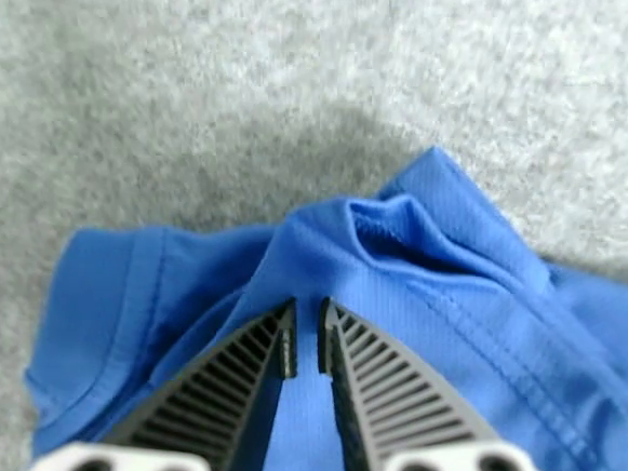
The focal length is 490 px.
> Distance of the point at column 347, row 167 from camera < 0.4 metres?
Yes
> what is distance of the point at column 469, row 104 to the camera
15.8 centimetres
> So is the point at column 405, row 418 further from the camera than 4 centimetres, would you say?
Yes
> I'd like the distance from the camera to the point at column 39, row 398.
13.7 centimetres
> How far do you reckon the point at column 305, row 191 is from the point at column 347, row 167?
1.6 centimetres
